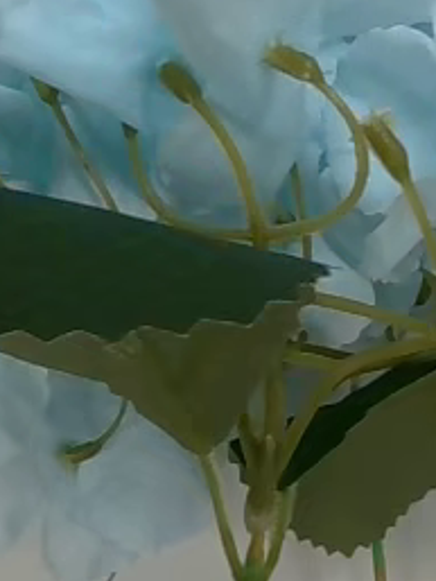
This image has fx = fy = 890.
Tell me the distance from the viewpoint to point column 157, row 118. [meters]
0.135 m.
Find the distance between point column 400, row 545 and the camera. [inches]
9.3 in.
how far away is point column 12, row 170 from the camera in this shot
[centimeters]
14.9 cm.
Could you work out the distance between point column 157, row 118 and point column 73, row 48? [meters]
0.016 m.
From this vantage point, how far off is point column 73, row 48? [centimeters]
13.1 cm.
